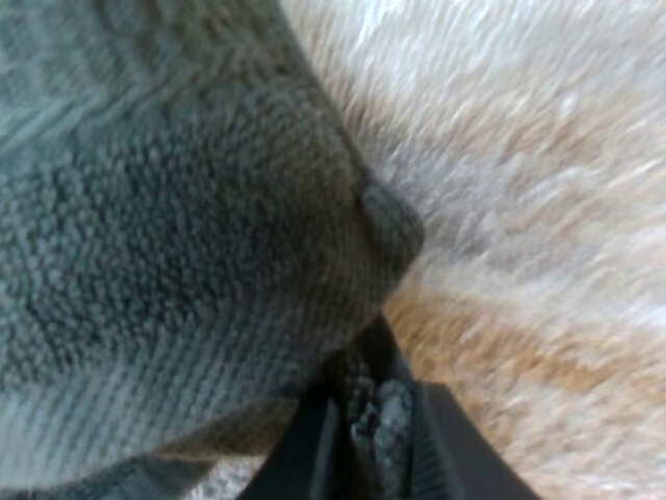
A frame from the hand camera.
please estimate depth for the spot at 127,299 The depth is 113 mm.
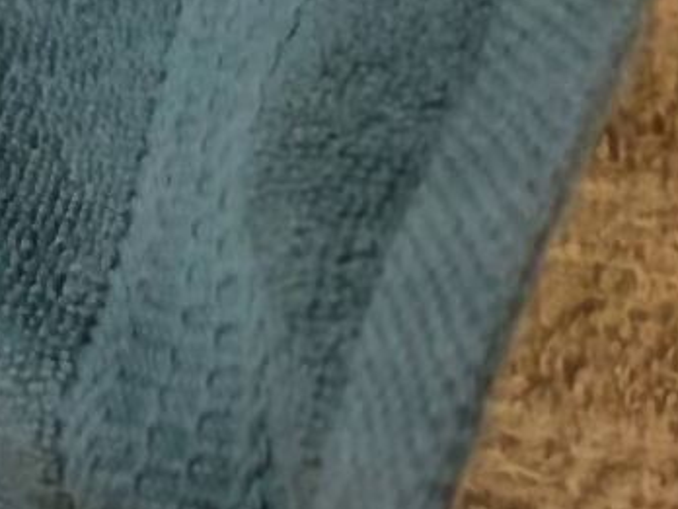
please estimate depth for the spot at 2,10 The depth is 152 mm.
